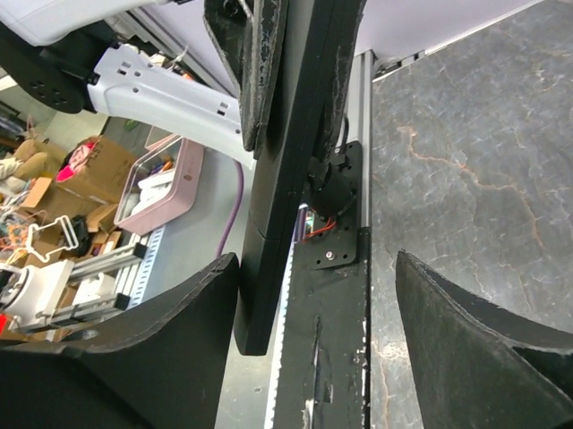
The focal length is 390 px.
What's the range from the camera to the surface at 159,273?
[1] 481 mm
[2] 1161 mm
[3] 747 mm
3
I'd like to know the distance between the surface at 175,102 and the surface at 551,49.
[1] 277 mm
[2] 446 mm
2
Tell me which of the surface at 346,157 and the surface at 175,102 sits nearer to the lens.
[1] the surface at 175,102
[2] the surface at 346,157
1
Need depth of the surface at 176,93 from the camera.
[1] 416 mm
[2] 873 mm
1
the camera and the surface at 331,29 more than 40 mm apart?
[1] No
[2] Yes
2
